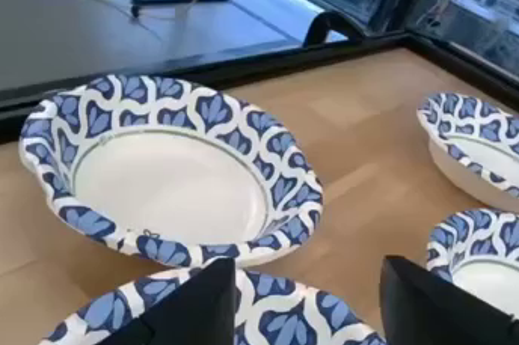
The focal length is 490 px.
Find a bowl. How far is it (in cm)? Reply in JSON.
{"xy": [171, 169], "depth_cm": 34.6}
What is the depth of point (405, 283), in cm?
9.0
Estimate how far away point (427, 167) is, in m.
0.48
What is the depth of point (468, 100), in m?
0.53
